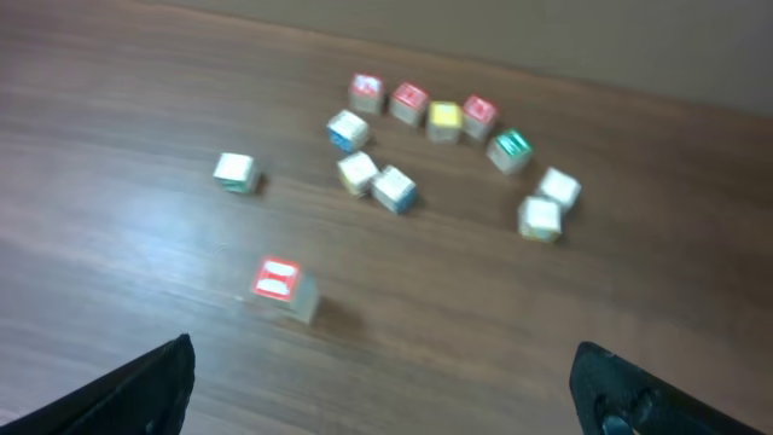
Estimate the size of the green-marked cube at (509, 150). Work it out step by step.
Real size ≈ 3.9 cm
Endpoints: (495, 164), (522, 138)
Apparent size = √((522 - 495)² + (164 - 138)²) = 37 px
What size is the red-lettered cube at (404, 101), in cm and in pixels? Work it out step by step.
Real size ≈ 4.2 cm
Endpoints: (391, 95), (424, 111)
Apparent size = √((424 - 391)² + (111 - 95)²) = 37 px
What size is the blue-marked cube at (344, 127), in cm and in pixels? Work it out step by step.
Real size ≈ 4.4 cm
Endpoints: (334, 117), (362, 145)
Apparent size = √((362 - 334)² + (145 - 117)²) = 40 px
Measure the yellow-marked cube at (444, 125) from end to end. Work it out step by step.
Real size ≈ 4.5 cm
Endpoints: (443, 141), (446, 101)
Apparent size = √((446 - 443)² + (141 - 101)²) = 40 px
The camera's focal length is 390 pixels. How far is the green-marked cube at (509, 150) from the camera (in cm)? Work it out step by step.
Depth = focal length × real size / apparent size = 390 × 3.9 / 37 = 41.1 cm
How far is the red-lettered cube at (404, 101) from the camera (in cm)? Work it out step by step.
Depth = focal length × real size / apparent size = 390 × 4.2 / 37 = 44.3 cm
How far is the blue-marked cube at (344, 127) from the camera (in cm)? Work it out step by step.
Depth = focal length × real size / apparent size = 390 × 4.4 / 40 = 42.9 cm
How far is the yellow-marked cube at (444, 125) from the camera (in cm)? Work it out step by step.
Depth = focal length × real size / apparent size = 390 × 4.5 / 40 = 43.9 cm
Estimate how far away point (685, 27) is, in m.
0.407
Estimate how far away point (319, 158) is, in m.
0.451
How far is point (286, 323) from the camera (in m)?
0.373
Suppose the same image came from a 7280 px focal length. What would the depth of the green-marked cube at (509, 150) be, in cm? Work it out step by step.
Depth = focal length × real size / apparent size = 7280 × 3.9 / 37 = 767.4 cm
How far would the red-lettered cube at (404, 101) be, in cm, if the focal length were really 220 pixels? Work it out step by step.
Depth = focal length × real size / apparent size = 220 × 4.2 / 37 = 25.0 cm
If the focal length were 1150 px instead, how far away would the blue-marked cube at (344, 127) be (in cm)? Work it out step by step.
Depth = focal length × real size / apparent size = 1150 × 4.4 / 40 = 126.5 cm
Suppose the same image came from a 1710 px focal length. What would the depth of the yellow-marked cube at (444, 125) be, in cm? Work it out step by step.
Depth = focal length × real size / apparent size = 1710 × 4.5 / 40 = 192.4 cm
